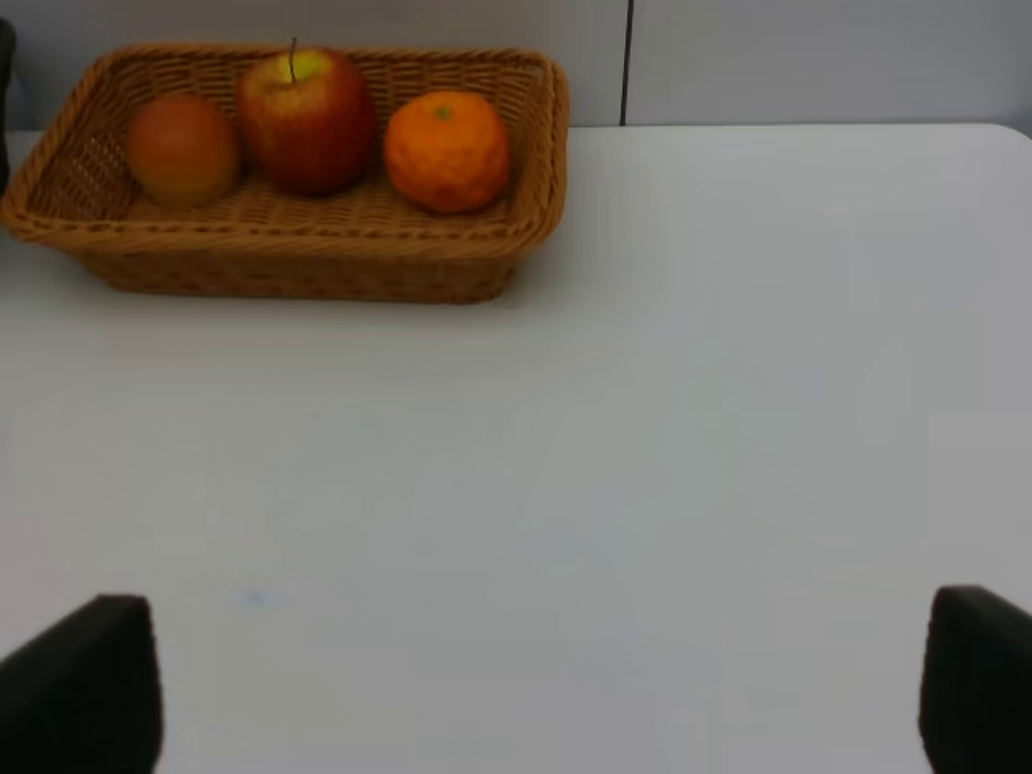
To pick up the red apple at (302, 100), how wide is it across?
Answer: 3.1 inches
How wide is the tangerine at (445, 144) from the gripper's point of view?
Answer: 2.9 inches
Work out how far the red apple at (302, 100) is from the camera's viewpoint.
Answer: 22.3 inches
